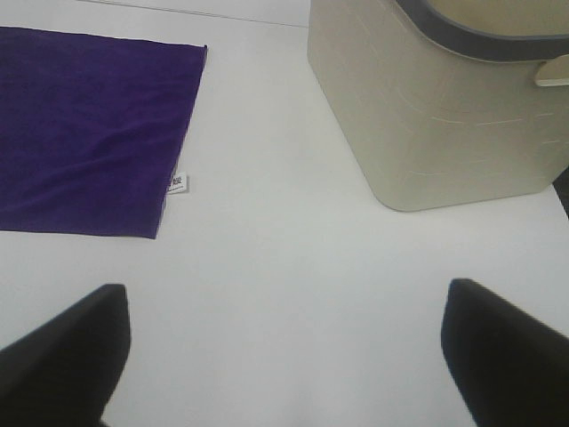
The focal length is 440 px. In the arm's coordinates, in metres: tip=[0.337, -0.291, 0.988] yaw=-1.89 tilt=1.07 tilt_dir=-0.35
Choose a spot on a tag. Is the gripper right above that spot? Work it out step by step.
Tag: pixel (180, 183)
Going straight down, the gripper lands: below the image
Offset right in the image ≈ -0.089 m
Offset up in the image ≈ 0.258 m
Image right, in the arm's axes = (cos(yaw), sin(yaw)) = (cos(-1.89), sin(-1.89)) = (-0.314, -0.949)
Image up, in the arm's axes = (-sin(yaw), cos(yaw)) = (0.949, -0.314)
Move = offset right × image right + offset up × image up = -0.089 × (-0.314, -0.949) + 0.258 × (0.949, -0.314) = (0.273, 0.003) m
Goal = tip + move = (0.337, -0.291) + (0.273, 0.003) = (0.610, -0.288) m
Distance to move = √(0.273² + 0.003²) = 0.273 m
Lined up (within 0.02 m)? 0.273 ≥ 0.02, so no
